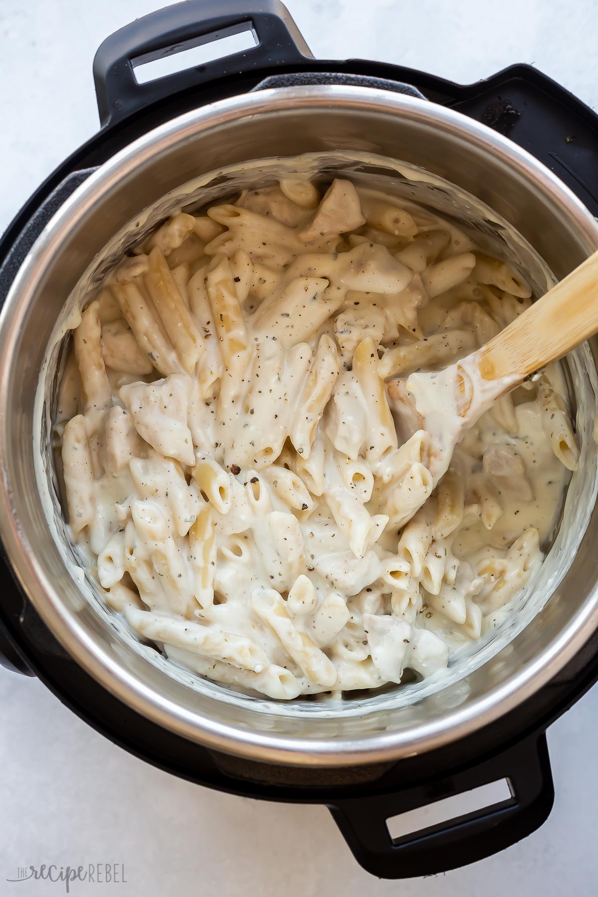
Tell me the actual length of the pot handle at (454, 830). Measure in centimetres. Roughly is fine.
8 cm

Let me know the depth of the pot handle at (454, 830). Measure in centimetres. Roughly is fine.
43 cm

